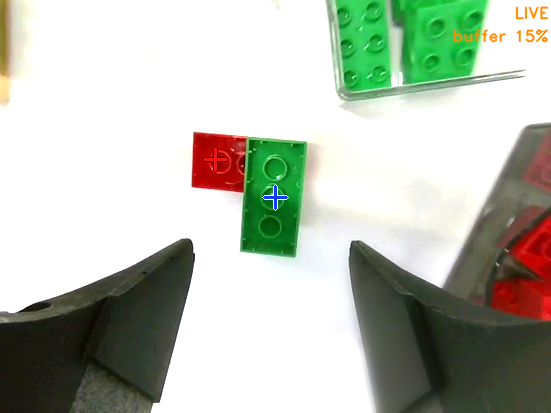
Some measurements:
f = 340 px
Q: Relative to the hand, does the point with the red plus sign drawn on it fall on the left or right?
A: left
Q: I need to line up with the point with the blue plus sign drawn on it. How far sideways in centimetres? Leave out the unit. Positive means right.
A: 0.1
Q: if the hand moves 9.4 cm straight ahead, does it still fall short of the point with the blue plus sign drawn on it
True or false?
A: false
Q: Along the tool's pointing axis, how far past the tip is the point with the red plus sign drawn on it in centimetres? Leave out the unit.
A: 6.1
